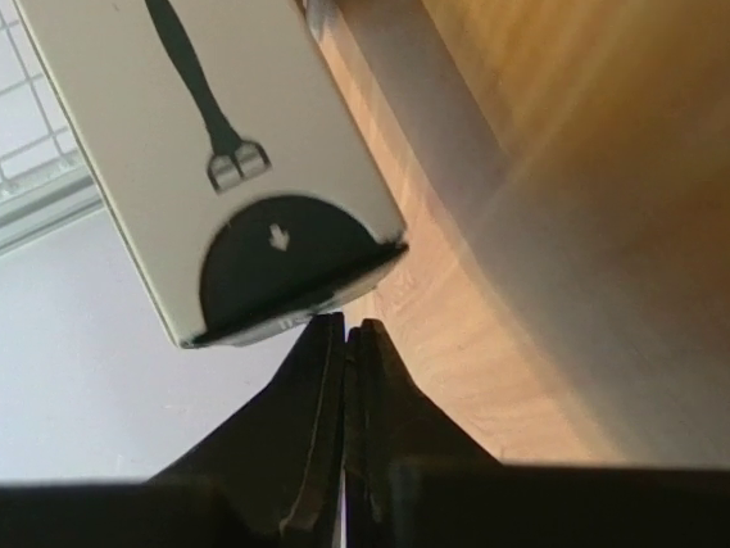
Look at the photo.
Operator: I'd like the distance from the camera to the spot at x=46, y=415. Give it in cm. Round it.
Robot: 65 centimeters.
Operator: From where this photo was taken, how far away is the spot at x=302, y=57, in cm? Round it.
Robot: 10 centimeters.
Operator: Pick the nearer of the spot at x=176, y=84 and the spot at x=644, y=67.
Robot: The spot at x=644, y=67.
